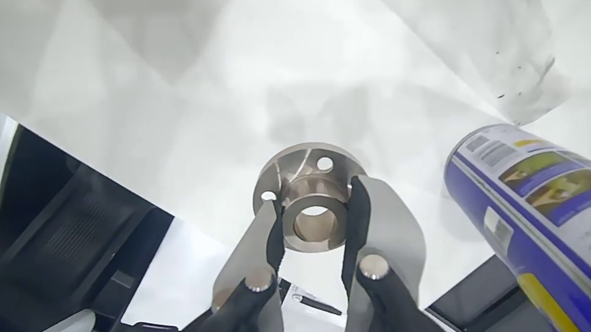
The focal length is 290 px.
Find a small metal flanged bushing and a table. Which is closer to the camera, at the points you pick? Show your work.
Small metal flanged bushing: pixel (302, 171), depth ≈ 12.5 cm
Table: pixel (370, 13), depth ≈ 17.2 cm
Comparison: 12.5 < 17.2
Closer to the camera: small metal flanged bushing
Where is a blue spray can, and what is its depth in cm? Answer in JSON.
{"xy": [565, 242], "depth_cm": 10.4}
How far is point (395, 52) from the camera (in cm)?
18.0
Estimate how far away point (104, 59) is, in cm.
19.3
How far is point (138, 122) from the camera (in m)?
0.213
